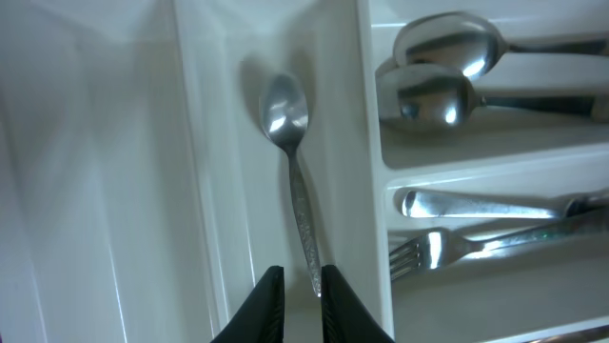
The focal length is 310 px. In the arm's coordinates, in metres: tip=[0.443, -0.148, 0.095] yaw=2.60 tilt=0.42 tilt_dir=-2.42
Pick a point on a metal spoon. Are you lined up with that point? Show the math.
Metal spoon: at (428, 99)
Spot straight below the gripper: (281, 216)
Error right in the image ≈ 0.086 m
Error up in the image ≈ 0.074 m
Image right, in the arm's axes = (cos(yaw), sin(yaw)) = (cos(2.60), sin(2.60)) = (-0.857, 0.516)
Image up, in the arm's axes = (-sin(yaw), cos(yaw)) = (-0.516, -0.857)
Move = error right × image right + error up × image up = 0.086 × (-0.857, 0.516) + 0.074 × (-0.516, -0.857) = (-0.112, -0.019) m
Target = tip + move = (0.443, -0.148) + (-0.112, -0.019) = (0.331, -0.167) m
Length of the move = √((-0.112)² + (-0.019)²) = 0.114 m
Lined up (within 0.02 m)? 0.114 ≥ 0.02, so no
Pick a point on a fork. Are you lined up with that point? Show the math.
Fork: at (439, 248)
Spot straight below the gripper: (281, 216)
Error right in the image ≈ 0.105 m
Error up in the image ≈ -0.022 m
Image right, in the arm's axes = (cos(yaw), sin(yaw)) = (cos(2.60), sin(2.60)) = (-0.857, 0.516)
Image up, in the arm's axes = (-sin(yaw), cos(yaw)) = (-0.516, -0.857)
Move = error right × image right + error up × image up = 0.105 × (-0.857, 0.516) + (-0.022) × (-0.516, -0.857) = (-0.079, 0.073) m
Target = tip + move = (0.443, -0.148) + (-0.079, 0.073) = (0.364, -0.075) m
Length of the move = √((-0.079)² + 0.073²) = 0.108 m
Lined up (within 0.02 m)? 0.108 ≥ 0.02, so no
